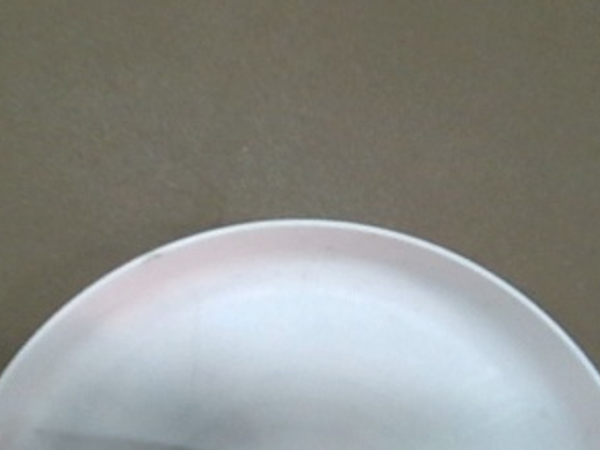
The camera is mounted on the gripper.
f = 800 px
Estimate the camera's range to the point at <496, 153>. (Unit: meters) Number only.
0.224

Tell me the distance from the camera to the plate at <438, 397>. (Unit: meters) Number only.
0.207

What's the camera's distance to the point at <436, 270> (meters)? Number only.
0.202

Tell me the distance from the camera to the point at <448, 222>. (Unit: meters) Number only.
0.222

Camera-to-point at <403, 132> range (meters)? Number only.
0.223

